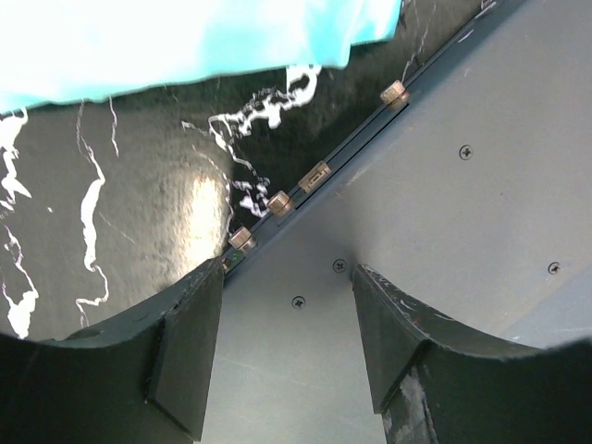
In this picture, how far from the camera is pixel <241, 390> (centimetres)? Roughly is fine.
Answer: About 16 centimetres.
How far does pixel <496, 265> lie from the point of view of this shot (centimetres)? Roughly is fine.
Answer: About 16 centimetres.
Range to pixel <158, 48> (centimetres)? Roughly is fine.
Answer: About 14 centimetres.
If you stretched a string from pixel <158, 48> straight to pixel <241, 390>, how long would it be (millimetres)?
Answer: About 147 millimetres.
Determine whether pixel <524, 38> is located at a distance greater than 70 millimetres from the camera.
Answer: Yes.
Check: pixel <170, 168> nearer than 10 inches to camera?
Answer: Yes.
